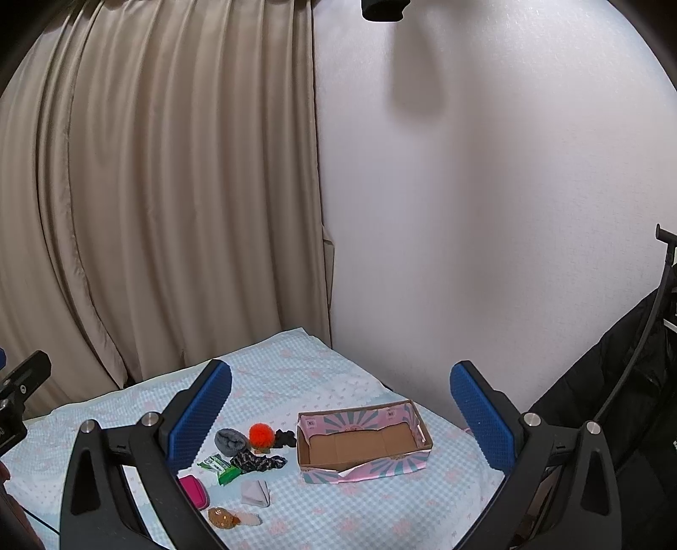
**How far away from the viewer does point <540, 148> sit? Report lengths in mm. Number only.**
386

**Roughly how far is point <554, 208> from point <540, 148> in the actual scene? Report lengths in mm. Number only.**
144

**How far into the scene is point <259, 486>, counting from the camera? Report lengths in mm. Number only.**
489

